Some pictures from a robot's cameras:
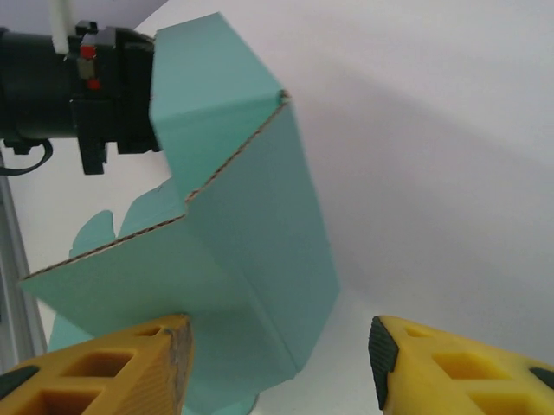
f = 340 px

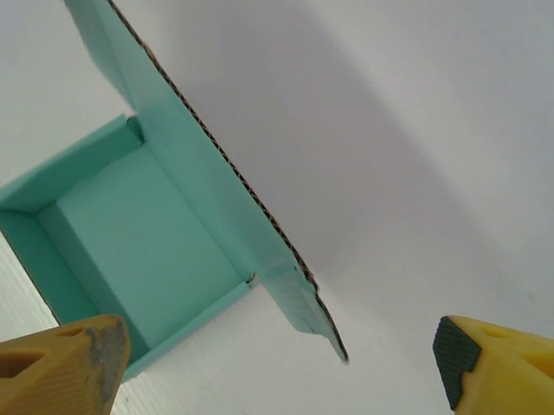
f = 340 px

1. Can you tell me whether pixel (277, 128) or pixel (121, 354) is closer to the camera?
pixel (121, 354)
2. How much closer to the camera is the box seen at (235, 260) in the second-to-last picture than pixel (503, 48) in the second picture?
21.4 cm
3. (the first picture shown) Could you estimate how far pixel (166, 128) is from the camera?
~10.0 cm
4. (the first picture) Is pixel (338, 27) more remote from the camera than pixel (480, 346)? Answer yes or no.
yes
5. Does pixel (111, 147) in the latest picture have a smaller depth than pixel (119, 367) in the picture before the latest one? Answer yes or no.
no
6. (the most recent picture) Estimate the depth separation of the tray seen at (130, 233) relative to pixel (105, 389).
~17.5 cm
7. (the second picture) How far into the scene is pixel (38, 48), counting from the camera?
~28.1 cm
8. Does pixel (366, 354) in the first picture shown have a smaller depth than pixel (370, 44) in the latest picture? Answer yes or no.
yes
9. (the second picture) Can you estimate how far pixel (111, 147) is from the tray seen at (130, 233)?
~6.8 cm
